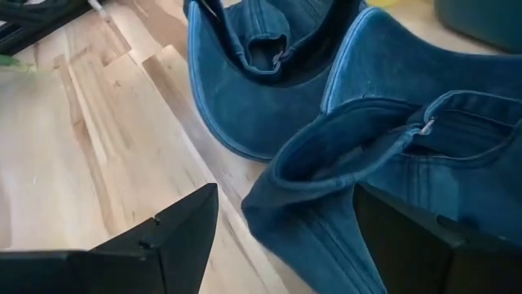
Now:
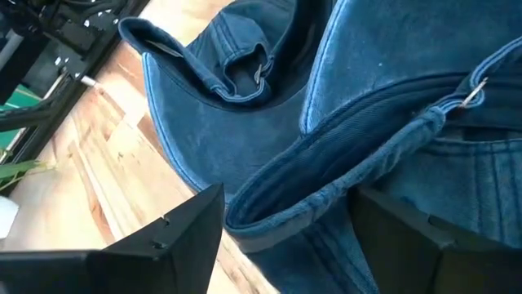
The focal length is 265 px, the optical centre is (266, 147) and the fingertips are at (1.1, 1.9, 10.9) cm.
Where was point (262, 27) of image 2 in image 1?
[289, 22]
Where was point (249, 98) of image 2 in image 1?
[265, 73]
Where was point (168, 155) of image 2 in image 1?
[193, 90]
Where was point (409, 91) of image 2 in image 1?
[382, 107]
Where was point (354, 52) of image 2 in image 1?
[356, 67]
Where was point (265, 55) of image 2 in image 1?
[285, 46]
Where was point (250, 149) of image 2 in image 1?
[253, 111]
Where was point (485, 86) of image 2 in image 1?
[433, 122]
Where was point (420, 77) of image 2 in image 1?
[389, 99]
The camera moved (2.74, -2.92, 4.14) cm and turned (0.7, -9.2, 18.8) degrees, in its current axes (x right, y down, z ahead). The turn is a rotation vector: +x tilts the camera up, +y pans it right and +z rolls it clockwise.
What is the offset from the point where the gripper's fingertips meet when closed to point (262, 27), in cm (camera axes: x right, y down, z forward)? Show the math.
Match in image 1: (289, 22)
Lens distortion: small
Without the rotation = (289, 22) rotated by (-0.7, 9.2, -18.8) degrees = (290, 16)
Shift in x = 290 - 262 = 28 px
Pixels from centre = 290 - 266 = 24 px
Depth = (focal length * move right - pixels from centre * move ahead) / shift = (265 * 2.74 - 24 * 4.14) / 28 = (726.1 - 99.36) / 28 = 626.74 / 28 = 22.4 cm
Right of the camera = (x - centre x) * depth / focal length = (262 - 266) * 22.4 / 265 = -0.3 cm
Down from the camera = (y - centre y) * depth / focal length = (27 - 147) * 22.4 / 265 = -10.1 cm
Offset = (right, down, depth) - fingertips = (-0.3, -10.1, 22.4) - (1.1, 1.9, 10.9) = (-1.4, -12.0, 11.5) cm
Between the fingers? no
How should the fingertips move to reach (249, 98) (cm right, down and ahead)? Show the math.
Match in image 1: (265, 73)
Lens distortion: small
Without the rotation = (265, 73) rotated by (-0.7, 9.2, -18.8) degrees = (284, 73)
Shift in x = 284 - 249 = 35 px
Pixels from centre = 284 - 266 = 18 px
Depth = (focal length * move right - pixels from centre * move ahead) / shift = (265 * 2.74 - 18 * 4.14) / 35 = (726.1 - 74.52) / 35 = 651.58 / 35 = 18.6 cm
Right of the camera = (x - centre x) * depth / focal length = (249 - 266) * 18.6 / 265 = -1.2 cm
Down from the camera = (y - centre y) * depth / focal length = (98 - 147) * 18.6 / 265 = -3.4 cm
Offset = (right, down, depth) - fingertips = (-1.2, -3.4, 18.6) - (1.1, 1.9, 10.9) = (-2.3, -5.3, 7.7) cm
Between the fingers? no
